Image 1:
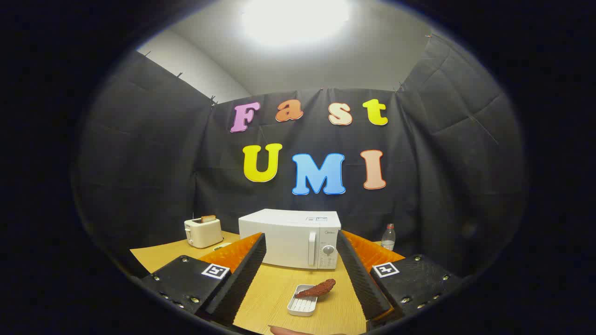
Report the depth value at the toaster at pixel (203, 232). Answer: Relative to the camera, the toaster at pixel (203, 232) sits at a depth of 0.572 m.
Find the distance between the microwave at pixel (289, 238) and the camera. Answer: The microwave at pixel (289, 238) lies at roughly 0.481 m from the camera.
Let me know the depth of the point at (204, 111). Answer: The distance from the camera to the point at (204, 111) is 1.127 m.
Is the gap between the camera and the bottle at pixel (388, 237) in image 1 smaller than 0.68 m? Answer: yes
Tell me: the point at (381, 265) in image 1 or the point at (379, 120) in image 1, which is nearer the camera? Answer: When the point at (381, 265) in image 1 and the point at (379, 120) in image 1 are compared by distance to the camera, the closer is the point at (381, 265) in image 1.
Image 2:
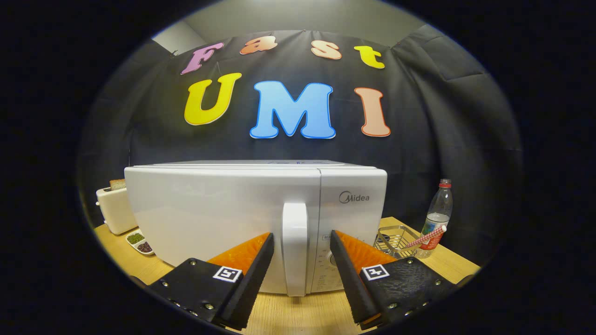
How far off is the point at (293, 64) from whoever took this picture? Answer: The distance from the camera to the point at (293, 64) is 0.546 m.
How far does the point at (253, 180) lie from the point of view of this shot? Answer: The depth at the point at (253, 180) is 0.119 m.
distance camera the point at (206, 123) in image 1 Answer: The range from the camera to the point at (206, 123) in image 1 is 1.162 m.
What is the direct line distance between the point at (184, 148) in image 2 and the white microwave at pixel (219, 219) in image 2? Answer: distance from the point at (184, 148) in image 2 to the white microwave at pixel (219, 219) in image 2 is roughly 0.610 m
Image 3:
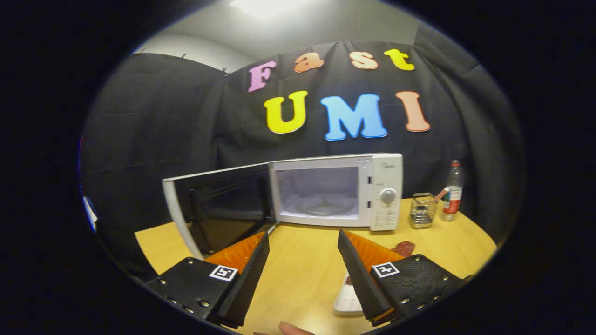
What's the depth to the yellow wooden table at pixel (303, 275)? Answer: From the viewpoint of this photo, the yellow wooden table at pixel (303, 275) is 0.233 m away.
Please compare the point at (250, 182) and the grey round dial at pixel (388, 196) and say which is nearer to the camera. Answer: In the depth comparison of the point at (250, 182) and the grey round dial at pixel (388, 196), the closer one is the grey round dial at pixel (388, 196).
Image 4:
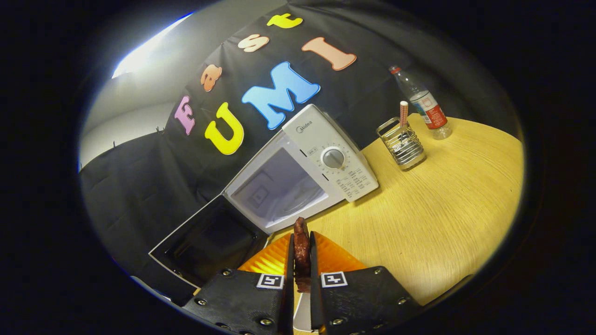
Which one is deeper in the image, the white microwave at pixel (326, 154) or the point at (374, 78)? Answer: Of the point at (374, 78) and the white microwave at pixel (326, 154), the one farther from the camera is the point at (374, 78).
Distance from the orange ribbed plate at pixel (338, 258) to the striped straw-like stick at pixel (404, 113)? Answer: The direct distance between the striped straw-like stick at pixel (404, 113) and the orange ribbed plate at pixel (338, 258) works out to 0.246 m.
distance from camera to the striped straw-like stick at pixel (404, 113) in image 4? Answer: Measured from the camera, the striped straw-like stick at pixel (404, 113) in image 4 is 0.187 m away.
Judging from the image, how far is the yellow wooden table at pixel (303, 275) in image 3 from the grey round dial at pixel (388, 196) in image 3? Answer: The distance of the yellow wooden table at pixel (303, 275) in image 3 from the grey round dial at pixel (388, 196) in image 3 is about 0.268 m.
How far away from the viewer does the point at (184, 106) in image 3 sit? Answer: The depth at the point at (184, 106) in image 3 is 0.756 m.
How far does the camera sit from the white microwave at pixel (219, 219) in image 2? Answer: The white microwave at pixel (219, 219) in image 2 lies at roughly 0.122 m from the camera.
